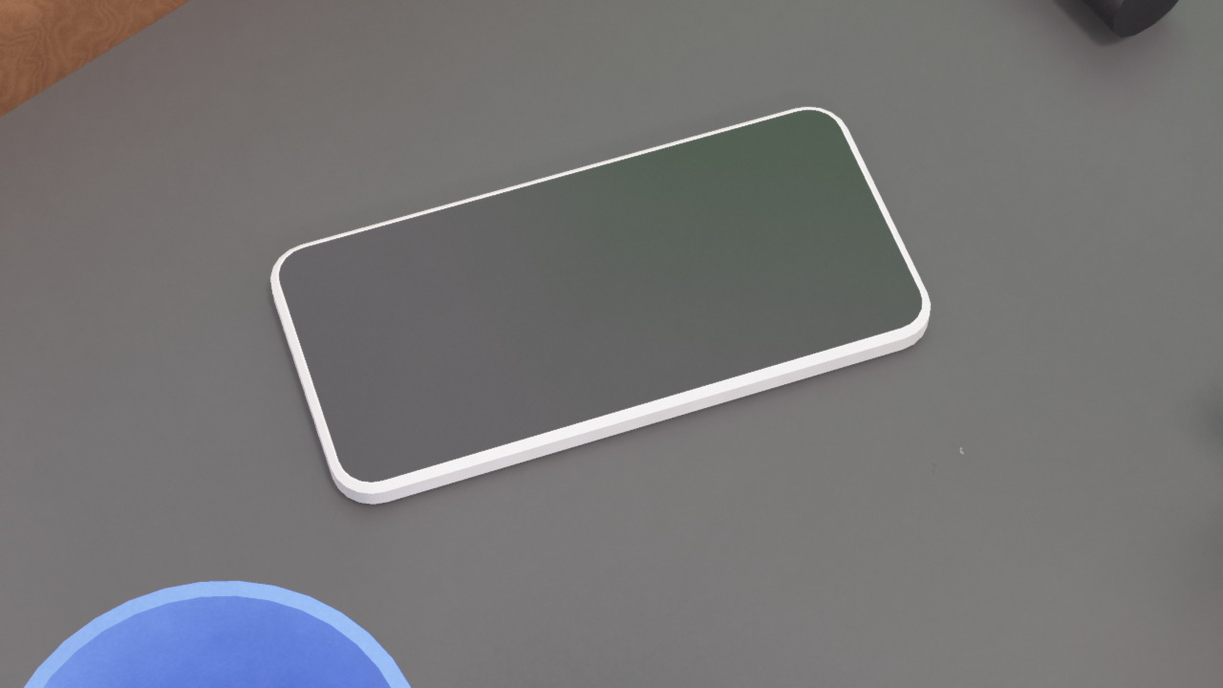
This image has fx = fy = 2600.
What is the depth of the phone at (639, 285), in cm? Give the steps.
True size ≈ 14.6 cm
Endpoints: (302, 385), (888, 212)
Size in the image = sqrt((888 - 302)^2 + (385 - 212)^2) = 611 px
Depth = focal length * true size / size in the image = 2600 * 14.6 / 611 = 62.1 cm
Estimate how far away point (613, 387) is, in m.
0.600
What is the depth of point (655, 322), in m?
0.610
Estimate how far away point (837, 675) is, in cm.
57.2
